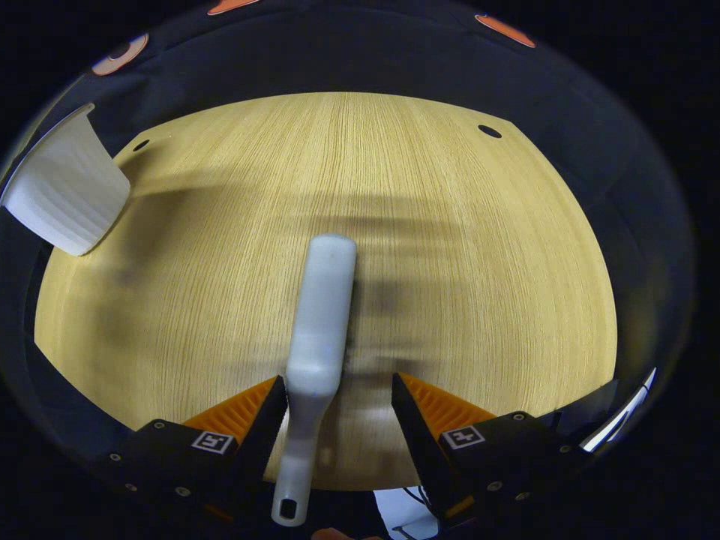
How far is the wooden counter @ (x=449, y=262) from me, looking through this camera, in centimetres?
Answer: 21.0 cm
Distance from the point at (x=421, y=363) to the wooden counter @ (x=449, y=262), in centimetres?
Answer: 10.3 cm
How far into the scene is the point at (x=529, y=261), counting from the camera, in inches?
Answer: 8.7 in
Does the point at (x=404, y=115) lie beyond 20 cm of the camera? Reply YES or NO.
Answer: YES
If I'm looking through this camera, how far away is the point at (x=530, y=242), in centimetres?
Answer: 23.3 cm
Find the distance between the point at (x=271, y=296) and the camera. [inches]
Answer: 7.2 in
